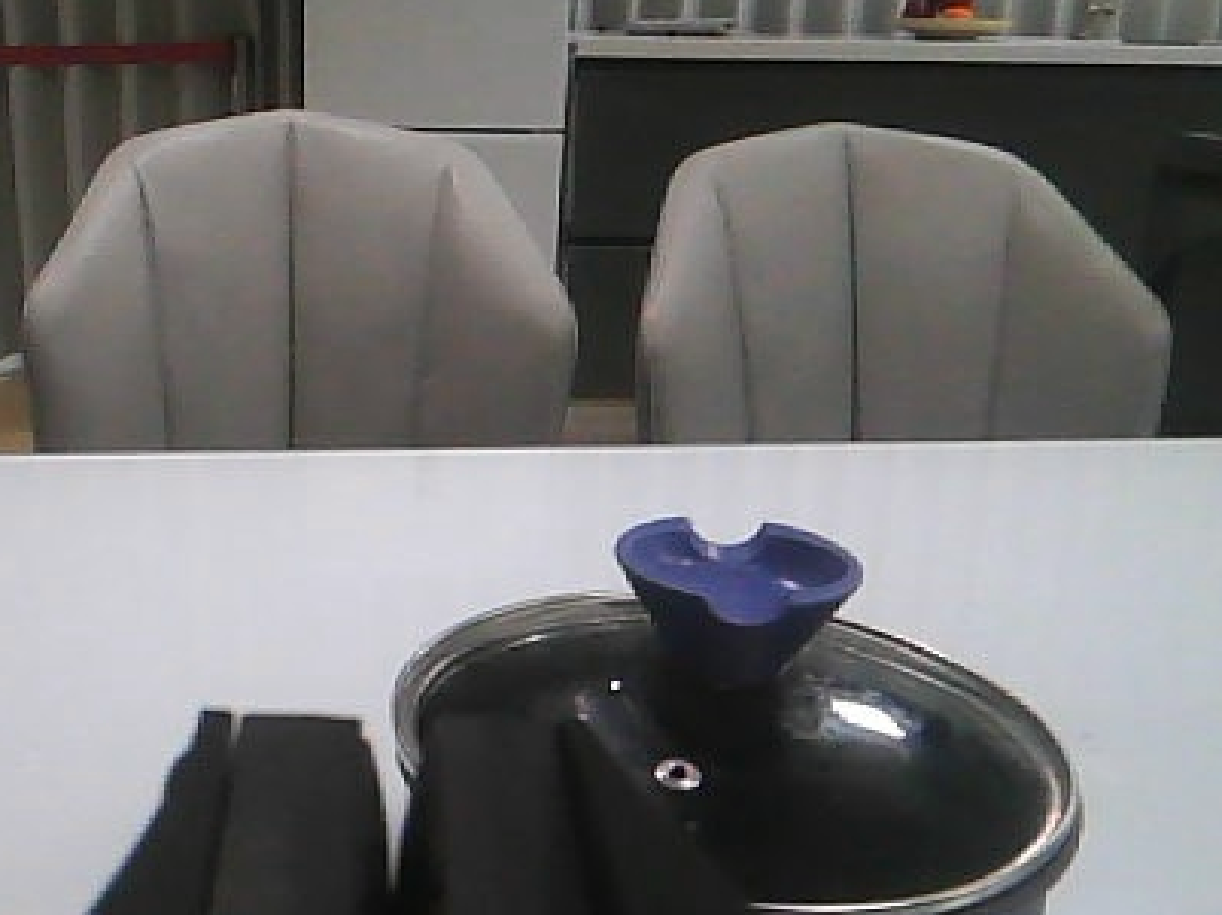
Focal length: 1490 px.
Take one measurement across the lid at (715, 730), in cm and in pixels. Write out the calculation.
Physical span ≈ 17.2 cm
Edges: (456, 627), (1052, 864)
Apparent span = sqrt((1052 - 456)^2 + (864 - 627)^2) = 641 px
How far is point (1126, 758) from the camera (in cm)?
56.0
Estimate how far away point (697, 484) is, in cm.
85.8
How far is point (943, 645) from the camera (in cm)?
65.6
